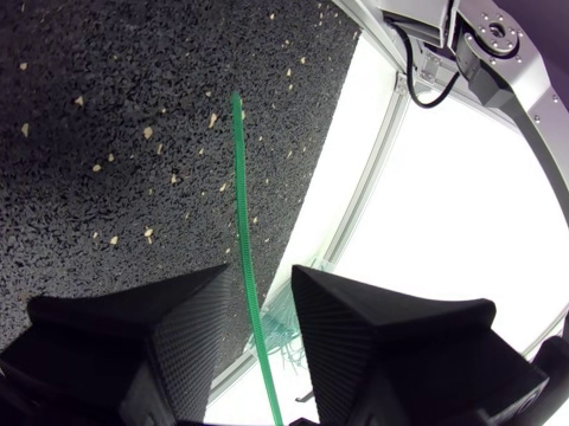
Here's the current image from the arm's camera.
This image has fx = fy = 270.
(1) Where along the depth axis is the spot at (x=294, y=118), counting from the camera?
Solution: 201 millimeters
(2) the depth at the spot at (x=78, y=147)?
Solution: 77 millimeters
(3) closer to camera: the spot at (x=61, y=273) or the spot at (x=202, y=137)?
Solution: The spot at (x=61, y=273)
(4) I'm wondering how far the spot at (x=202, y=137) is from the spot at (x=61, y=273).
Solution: 101 millimeters
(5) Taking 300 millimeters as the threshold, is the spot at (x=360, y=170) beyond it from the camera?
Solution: Yes
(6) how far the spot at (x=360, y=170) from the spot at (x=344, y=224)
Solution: 161 millimeters
